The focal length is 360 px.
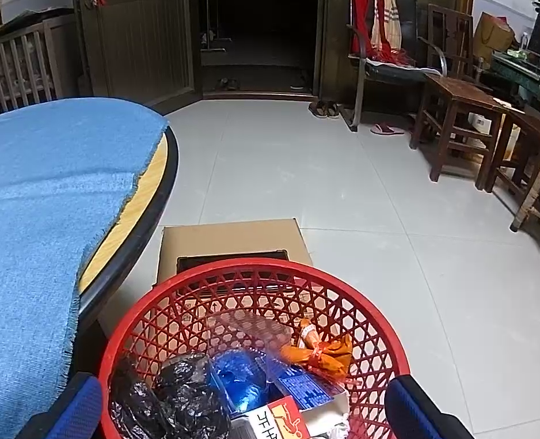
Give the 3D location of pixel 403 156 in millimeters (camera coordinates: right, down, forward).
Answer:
(761, -372, 1906)

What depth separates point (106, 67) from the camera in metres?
1.746

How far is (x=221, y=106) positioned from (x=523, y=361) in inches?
92.05

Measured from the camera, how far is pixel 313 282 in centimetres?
32.9

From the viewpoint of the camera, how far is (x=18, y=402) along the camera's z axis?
159 millimetres

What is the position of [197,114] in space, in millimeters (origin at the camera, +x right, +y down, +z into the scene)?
(-482, -729, 2321)

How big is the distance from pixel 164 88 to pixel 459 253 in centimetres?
200.1

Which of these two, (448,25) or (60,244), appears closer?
(60,244)

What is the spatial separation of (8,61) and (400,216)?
2.393m

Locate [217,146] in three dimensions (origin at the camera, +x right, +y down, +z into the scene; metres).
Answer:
(-0.278, -0.402, 1.883)

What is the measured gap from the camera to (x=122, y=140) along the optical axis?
453 mm

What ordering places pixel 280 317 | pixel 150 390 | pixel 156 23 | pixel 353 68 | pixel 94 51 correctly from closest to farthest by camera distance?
pixel 150 390, pixel 280 317, pixel 94 51, pixel 156 23, pixel 353 68

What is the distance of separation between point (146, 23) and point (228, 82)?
1.121 meters

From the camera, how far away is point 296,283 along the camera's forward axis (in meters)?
0.338

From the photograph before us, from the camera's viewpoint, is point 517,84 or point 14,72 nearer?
point 14,72

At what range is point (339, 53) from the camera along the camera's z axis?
7.655ft

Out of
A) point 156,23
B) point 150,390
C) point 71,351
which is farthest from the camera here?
point 156,23

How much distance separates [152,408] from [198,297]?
0.118 metres

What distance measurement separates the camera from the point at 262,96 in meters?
2.639

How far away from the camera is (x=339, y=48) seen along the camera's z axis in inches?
91.28

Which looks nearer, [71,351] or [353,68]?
[71,351]

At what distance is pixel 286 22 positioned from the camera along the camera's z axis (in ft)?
10.611

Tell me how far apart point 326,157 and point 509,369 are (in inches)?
51.75
